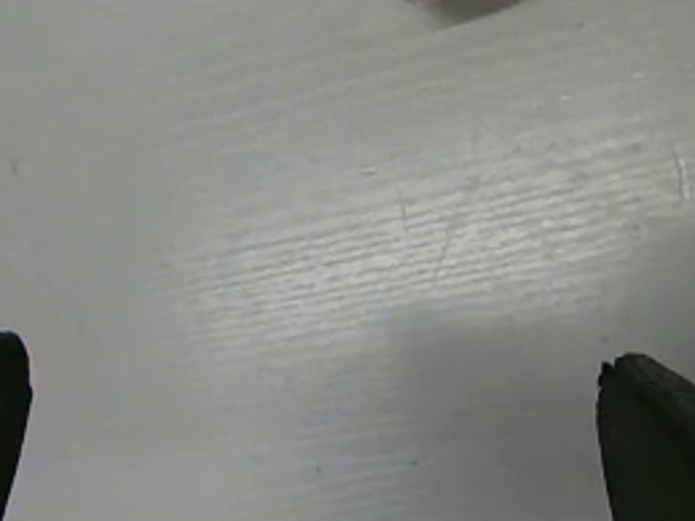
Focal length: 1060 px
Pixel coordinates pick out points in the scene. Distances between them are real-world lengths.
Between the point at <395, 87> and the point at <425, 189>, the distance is 0.025 metres.
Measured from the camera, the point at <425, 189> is 0.249 metres away.
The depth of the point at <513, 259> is 0.243 metres.
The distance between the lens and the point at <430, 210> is 0.249 metres.
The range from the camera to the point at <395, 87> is 0.251 metres.
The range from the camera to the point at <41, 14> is 0.280 metres.
